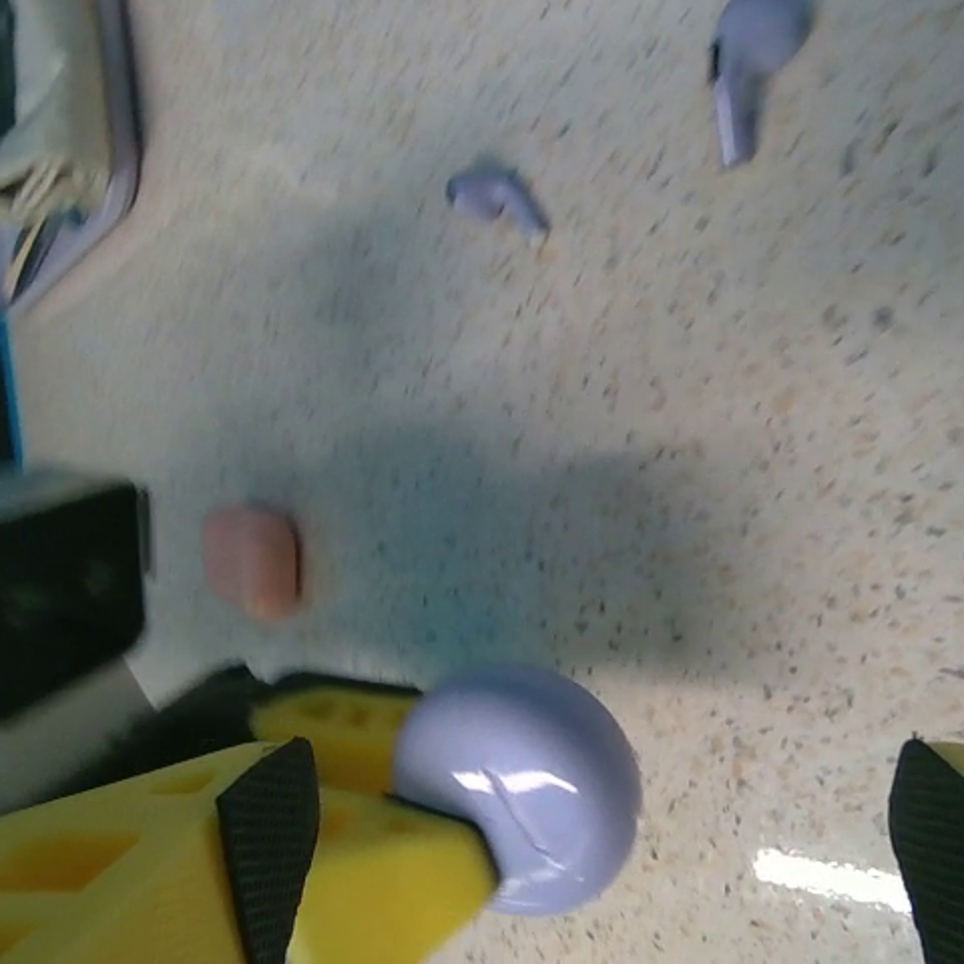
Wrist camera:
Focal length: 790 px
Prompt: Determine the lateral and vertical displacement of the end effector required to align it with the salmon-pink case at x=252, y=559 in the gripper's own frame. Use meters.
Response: 0.135 to the left; 0.089 down

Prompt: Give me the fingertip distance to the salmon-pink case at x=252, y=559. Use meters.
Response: 0.254

